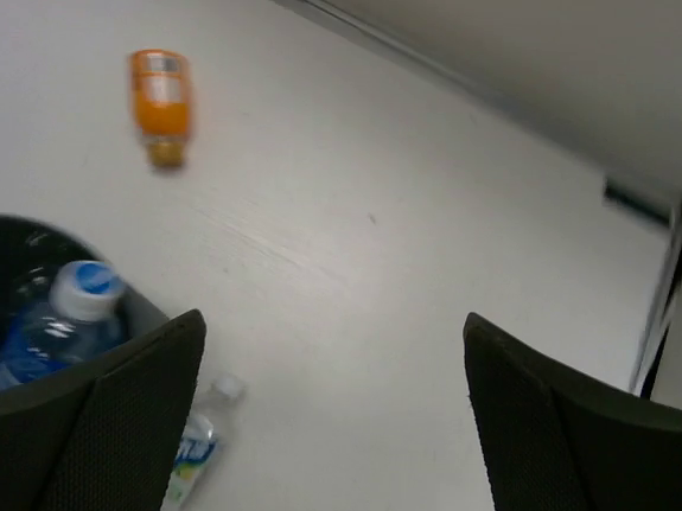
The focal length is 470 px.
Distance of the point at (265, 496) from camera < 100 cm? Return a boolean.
True
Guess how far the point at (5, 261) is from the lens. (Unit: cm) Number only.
33.7
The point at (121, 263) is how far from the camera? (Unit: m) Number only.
0.525
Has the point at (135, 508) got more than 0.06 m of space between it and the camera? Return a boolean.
True
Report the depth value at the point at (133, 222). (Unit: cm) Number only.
53.8
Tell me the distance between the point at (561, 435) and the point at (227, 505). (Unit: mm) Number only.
494
